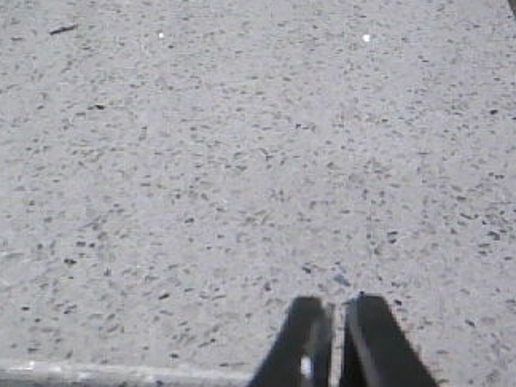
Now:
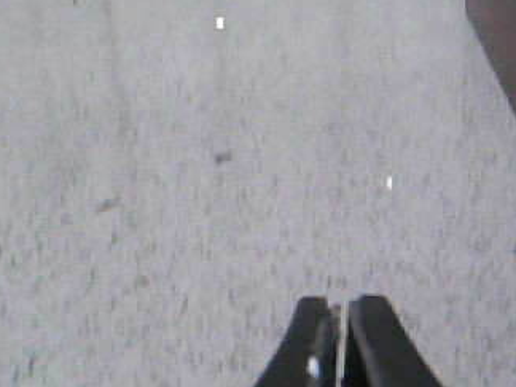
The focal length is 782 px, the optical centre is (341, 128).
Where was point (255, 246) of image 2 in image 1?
[221, 84]
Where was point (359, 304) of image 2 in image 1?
on the gripper
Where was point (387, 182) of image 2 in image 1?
[364, 36]
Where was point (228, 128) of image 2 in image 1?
out of view
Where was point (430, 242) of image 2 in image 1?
[406, 98]
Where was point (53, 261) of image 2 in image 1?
[1, 78]
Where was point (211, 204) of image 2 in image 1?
[176, 39]
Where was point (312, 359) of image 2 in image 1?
on the gripper
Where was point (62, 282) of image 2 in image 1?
[11, 99]
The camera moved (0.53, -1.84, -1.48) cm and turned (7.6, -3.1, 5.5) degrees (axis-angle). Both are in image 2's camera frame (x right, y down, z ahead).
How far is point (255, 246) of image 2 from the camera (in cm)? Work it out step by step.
Same point in image 1: (221, 84)
Lens distortion: small
Without the rotation = (221, 84) rotated by (-7.6, 3.1, -5.5) degrees = (265, 197)
Disparity in y = 197 - 246 = -49 px
Pixels from centre = 197 - 128 = 69 px
Depth = (focal length * move down - pixels from centre * move ahead) / disparity = (782 * (-1.84) - 69 * (-1.48)) / (-49) = (-1438.88 - (-102.12)) / (-49) = -1336.76 / (-49) = 27.3 cm
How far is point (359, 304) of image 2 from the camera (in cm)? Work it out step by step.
Same point in image 1: it moves with the camera, so can't triangulate
Estimated depth ≈ 10.9 cm
